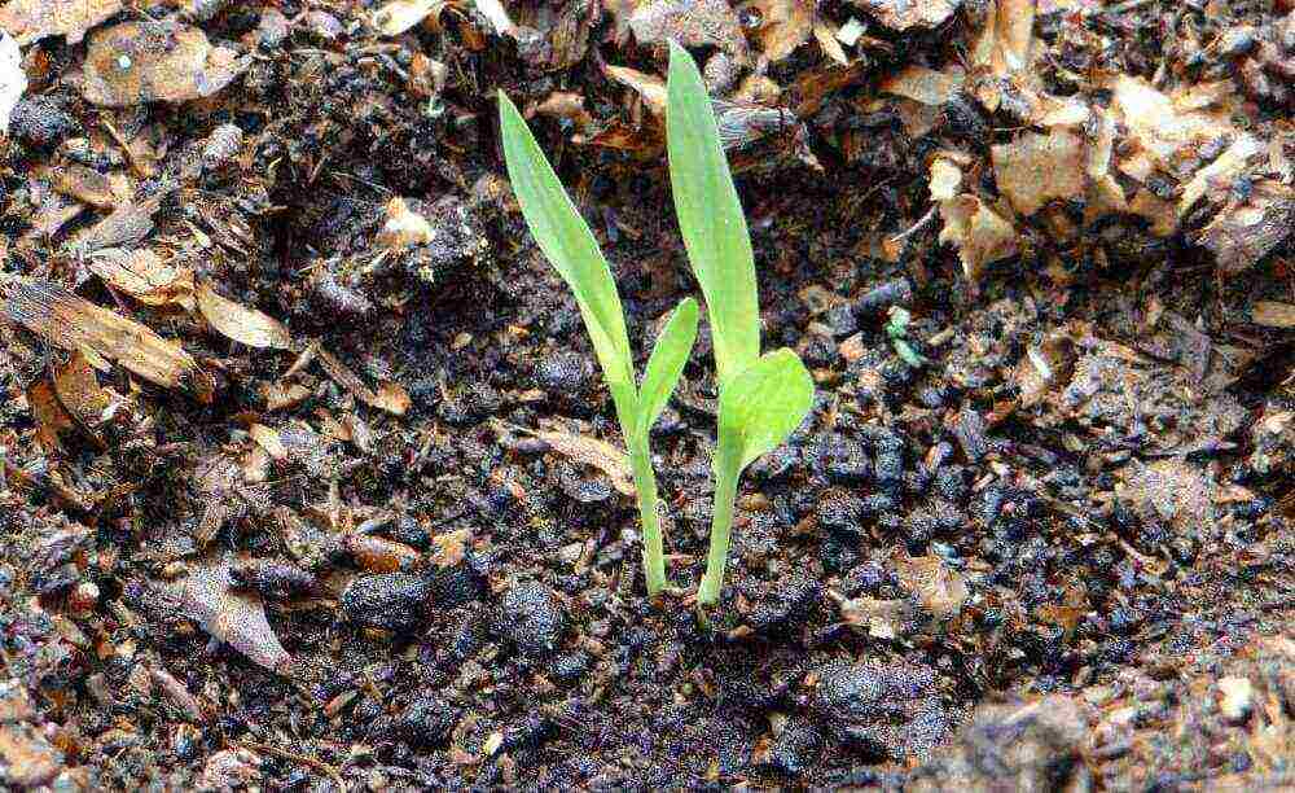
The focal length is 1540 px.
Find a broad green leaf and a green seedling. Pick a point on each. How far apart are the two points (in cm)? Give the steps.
Broad green leaf: pixel (712, 218), depth ≈ 18.9 cm
Green seedling: pixel (728, 307), depth ≈ 19.2 cm
Offset in the image plane ≈ 1.1 cm
Depth offset = 19.2 - 18.9 = 0.3 cm
Straight-line distance = √(offset in the image plane² + depth offset²) = √(1.1² + 0.3²) = 1.1 cm
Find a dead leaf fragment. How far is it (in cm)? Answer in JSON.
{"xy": [156, 65], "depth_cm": 24.0}
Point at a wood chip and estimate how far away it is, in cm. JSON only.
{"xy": [583, 452], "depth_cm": 23.0}
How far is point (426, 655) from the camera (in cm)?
20.9
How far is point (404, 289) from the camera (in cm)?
23.5
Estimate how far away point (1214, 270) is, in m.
0.242
